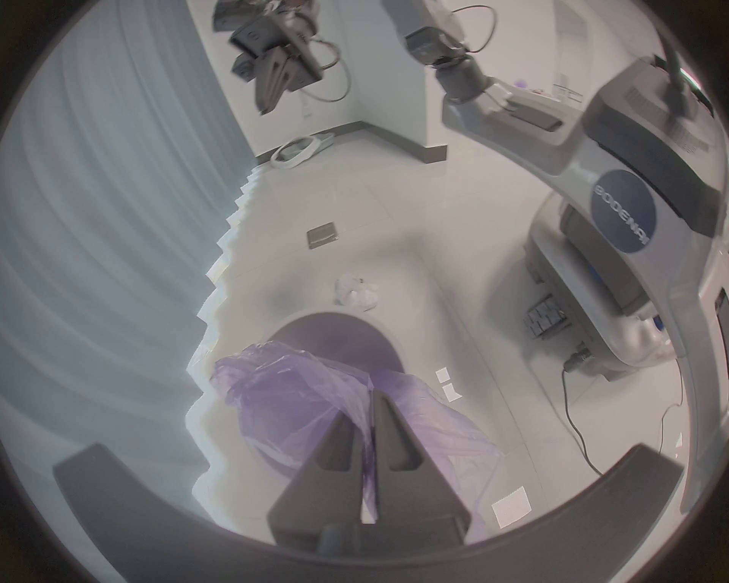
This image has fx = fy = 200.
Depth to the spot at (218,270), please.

Looks like 0.725m.

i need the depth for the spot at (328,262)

The depth is 0.644m.

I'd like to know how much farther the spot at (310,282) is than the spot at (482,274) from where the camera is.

My estimate is 0.106m.

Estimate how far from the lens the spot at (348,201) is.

Its depth is about 0.827m.

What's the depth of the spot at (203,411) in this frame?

0.429m or so.

